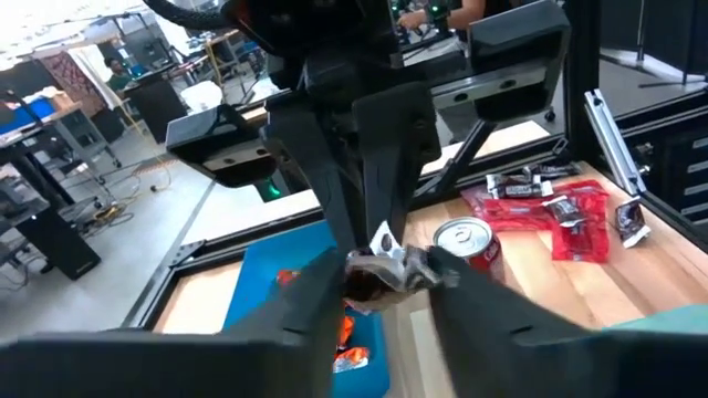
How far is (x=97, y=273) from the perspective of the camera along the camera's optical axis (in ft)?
9.138

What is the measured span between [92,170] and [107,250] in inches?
80.78

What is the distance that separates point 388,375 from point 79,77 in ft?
19.978

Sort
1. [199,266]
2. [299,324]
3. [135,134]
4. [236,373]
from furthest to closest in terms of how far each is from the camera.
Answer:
[135,134] > [199,266] > [299,324] > [236,373]

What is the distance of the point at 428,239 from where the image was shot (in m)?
0.533

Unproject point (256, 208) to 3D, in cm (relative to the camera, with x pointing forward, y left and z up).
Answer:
(78.8, 22.0, -1.4)

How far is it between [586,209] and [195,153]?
468 millimetres

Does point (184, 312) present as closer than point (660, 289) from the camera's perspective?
No

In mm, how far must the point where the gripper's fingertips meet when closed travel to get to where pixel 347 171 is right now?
62

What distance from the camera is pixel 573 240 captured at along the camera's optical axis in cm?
42.9

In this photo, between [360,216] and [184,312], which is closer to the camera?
[360,216]

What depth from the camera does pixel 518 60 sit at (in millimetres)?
151

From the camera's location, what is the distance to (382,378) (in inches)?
13.42

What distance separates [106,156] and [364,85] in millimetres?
6343

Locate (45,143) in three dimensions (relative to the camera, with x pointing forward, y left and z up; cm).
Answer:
(396.4, 346.9, 65.9)

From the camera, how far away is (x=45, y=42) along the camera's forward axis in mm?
4483

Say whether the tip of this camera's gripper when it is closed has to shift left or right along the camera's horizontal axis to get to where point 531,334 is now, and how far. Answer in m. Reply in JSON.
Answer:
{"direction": "right", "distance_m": 0.019}

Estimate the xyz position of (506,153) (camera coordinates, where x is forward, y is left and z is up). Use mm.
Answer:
(609, -255, 83)

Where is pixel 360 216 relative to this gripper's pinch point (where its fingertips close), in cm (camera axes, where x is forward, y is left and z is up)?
(4.4, 0.8, 1.3)

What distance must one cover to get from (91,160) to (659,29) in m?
5.956

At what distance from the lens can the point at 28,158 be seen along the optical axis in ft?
11.665

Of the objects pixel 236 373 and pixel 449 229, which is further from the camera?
pixel 449 229

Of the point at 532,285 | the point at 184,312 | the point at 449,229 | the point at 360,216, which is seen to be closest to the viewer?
the point at 360,216

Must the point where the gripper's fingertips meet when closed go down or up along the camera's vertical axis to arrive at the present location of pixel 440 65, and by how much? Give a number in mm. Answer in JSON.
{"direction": "up", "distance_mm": 78}

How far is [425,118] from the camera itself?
14.8 centimetres

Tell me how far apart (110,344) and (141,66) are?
239.72 inches

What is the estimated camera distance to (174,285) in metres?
0.648
